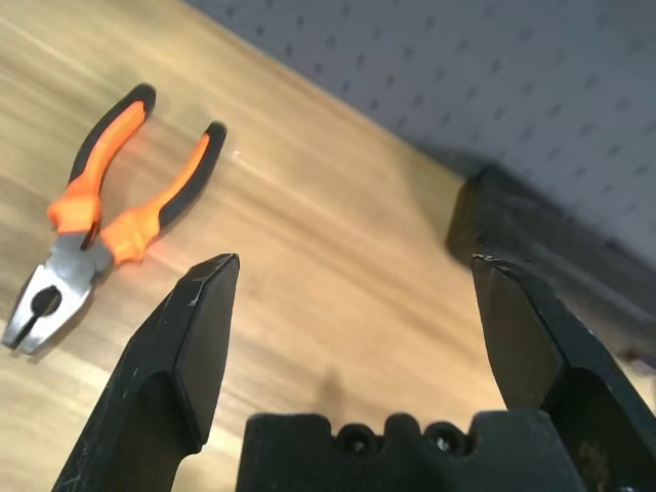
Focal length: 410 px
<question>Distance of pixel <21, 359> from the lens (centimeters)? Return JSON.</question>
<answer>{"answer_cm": 16.8}</answer>
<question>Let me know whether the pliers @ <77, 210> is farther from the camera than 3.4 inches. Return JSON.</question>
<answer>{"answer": true}</answer>
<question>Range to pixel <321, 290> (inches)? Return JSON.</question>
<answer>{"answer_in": 9.2}</answer>
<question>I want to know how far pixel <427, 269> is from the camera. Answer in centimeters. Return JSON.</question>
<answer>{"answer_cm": 26.9}</answer>
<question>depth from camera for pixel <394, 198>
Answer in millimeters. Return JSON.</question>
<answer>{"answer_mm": 285}</answer>
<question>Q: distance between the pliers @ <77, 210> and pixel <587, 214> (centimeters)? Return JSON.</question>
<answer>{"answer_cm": 33.5}</answer>
